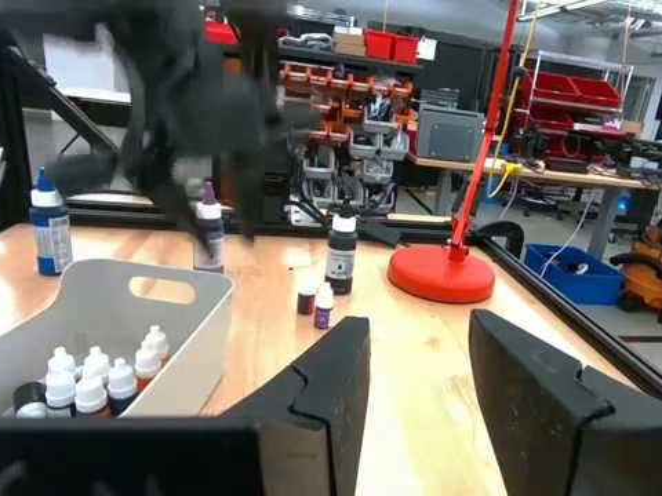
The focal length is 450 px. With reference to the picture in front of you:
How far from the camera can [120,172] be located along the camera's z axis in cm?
28.5

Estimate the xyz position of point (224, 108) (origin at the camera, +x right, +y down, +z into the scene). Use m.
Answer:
(-0.061, -0.082, 0.267)

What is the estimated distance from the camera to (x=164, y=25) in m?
0.271

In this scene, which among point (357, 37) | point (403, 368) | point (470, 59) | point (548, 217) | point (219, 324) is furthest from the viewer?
point (470, 59)

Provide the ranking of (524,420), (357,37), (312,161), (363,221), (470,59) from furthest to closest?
(470,59)
(312,161)
(357,37)
(363,221)
(524,420)

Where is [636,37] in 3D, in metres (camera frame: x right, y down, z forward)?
(3.511, -2.426, 4.745)

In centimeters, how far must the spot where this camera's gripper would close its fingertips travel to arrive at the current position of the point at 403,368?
31.6

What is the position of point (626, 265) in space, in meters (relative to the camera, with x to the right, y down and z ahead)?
(1.881, 0.109, 2.630)

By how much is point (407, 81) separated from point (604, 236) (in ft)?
5.903

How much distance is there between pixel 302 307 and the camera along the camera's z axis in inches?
19.27

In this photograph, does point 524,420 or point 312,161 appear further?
point 312,161

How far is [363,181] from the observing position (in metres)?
2.416

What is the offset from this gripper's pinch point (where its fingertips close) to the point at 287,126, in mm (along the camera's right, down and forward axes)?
(-52, -107, 217)

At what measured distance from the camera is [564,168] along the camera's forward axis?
260.8 centimetres

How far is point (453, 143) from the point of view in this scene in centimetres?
229.6

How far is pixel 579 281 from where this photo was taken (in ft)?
8.341

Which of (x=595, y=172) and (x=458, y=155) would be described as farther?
(x=595, y=172)

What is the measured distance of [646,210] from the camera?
130.05 inches

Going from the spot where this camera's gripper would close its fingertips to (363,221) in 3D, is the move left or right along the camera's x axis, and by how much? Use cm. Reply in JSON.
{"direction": "right", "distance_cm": 3.6}

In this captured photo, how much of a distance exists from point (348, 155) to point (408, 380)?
84.76 inches

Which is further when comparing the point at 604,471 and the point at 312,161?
the point at 312,161

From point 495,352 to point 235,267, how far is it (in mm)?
533

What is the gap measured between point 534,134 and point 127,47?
10.794ft

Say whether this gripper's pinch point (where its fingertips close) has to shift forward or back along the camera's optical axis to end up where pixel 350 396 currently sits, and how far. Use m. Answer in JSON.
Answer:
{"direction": "back", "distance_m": 0.036}

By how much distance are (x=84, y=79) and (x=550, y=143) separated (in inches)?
180.34

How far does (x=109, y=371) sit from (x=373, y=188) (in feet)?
7.200

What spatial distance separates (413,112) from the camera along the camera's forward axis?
2.374 meters
